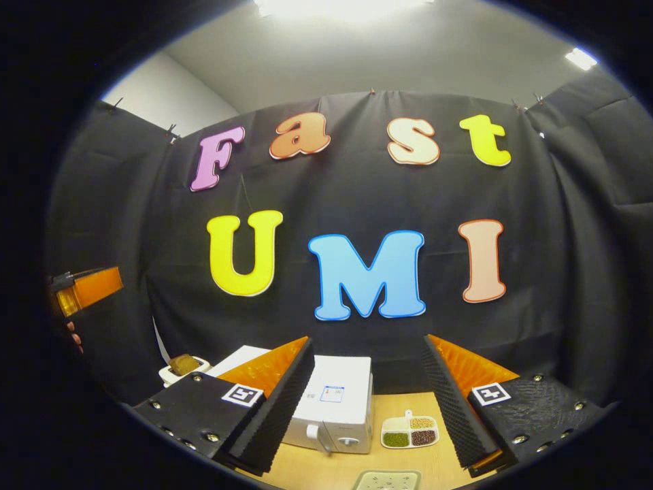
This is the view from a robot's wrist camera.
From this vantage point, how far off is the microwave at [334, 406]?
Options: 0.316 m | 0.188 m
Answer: 0.316 m
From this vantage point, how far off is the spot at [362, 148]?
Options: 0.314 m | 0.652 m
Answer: 0.652 m
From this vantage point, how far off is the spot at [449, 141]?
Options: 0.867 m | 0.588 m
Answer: 0.588 m
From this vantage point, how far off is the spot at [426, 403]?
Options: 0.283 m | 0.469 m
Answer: 0.469 m
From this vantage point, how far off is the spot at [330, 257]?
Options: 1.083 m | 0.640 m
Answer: 0.640 m
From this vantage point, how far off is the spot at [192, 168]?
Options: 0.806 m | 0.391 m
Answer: 0.806 m
